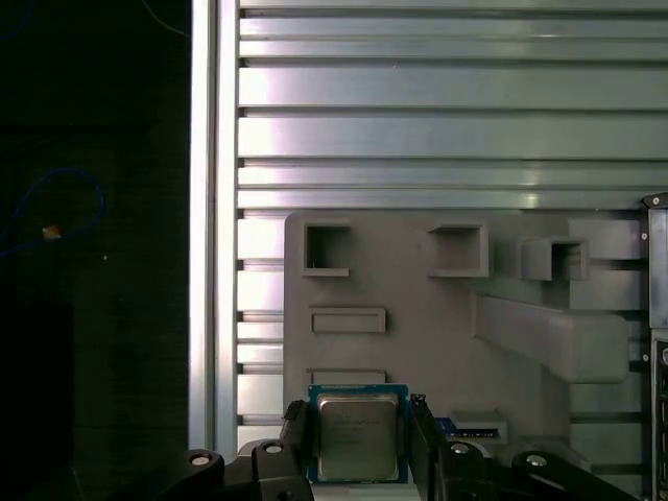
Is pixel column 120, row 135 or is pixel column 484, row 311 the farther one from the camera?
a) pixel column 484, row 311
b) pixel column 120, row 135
b) pixel column 120, row 135
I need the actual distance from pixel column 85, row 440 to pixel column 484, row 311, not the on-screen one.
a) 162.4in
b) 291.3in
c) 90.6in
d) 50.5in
d) 50.5in
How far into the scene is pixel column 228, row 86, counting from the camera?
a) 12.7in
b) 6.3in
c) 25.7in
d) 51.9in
a) 12.7in
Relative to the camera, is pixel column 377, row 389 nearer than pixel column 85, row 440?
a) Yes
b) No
a) Yes
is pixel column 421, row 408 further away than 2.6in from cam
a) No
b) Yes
b) Yes
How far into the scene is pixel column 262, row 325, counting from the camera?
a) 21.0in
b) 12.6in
b) 12.6in
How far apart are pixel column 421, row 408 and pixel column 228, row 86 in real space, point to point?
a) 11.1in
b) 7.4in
a) 11.1in
